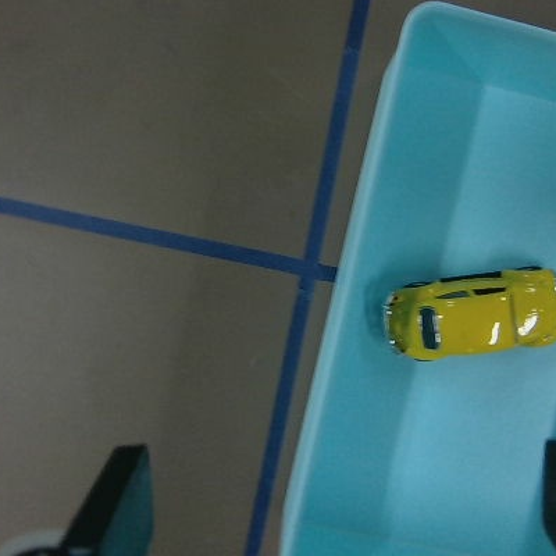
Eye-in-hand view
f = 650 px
(1) Given the gripper's current pointing direction, how far ahead of the fingertips is the car? Use mm.
Solution: roughly 220 millimetres
(2) Please say if the car is on the left or right of the tool.
Solution: right
